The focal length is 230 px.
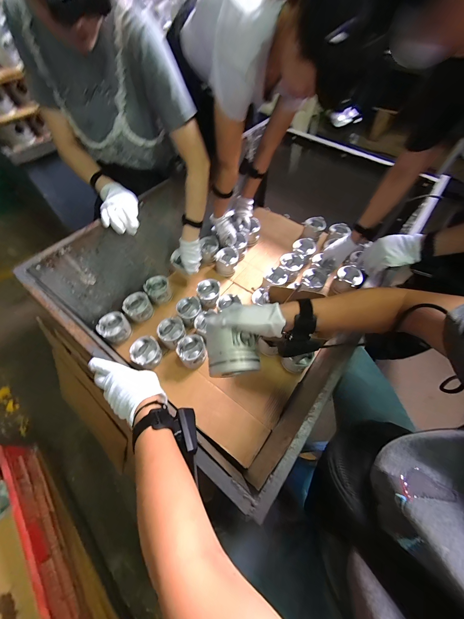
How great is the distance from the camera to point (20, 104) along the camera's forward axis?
0.835m

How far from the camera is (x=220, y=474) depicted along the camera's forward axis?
1.174 feet

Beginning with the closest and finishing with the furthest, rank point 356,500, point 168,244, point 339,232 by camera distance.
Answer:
point 356,500, point 168,244, point 339,232

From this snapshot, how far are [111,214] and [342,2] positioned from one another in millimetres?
688

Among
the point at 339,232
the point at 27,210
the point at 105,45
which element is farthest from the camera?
the point at 27,210

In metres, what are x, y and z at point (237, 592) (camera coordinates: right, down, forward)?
(0.005, 0.222, 0.183)

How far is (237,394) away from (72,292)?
0.599 meters

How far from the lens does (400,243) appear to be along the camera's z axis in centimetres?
57.8

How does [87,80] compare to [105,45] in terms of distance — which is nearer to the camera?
[105,45]

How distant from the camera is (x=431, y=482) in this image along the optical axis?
208 mm

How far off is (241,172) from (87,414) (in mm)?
1161

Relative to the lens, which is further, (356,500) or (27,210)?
(27,210)

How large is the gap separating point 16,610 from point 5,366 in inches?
35.23

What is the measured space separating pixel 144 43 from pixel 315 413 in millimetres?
853

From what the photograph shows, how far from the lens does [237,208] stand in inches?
41.83

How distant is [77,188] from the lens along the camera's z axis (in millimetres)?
1005

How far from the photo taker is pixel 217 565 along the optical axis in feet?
0.657

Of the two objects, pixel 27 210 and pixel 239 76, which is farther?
pixel 27 210

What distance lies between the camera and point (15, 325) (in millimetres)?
1222

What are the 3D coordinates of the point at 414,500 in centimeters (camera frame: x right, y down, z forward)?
(15.3, 16.0, 19.6)

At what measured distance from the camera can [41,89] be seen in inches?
24.38

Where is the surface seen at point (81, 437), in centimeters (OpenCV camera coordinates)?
(-58.7, 50.1, 91.1)

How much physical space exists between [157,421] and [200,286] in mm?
637
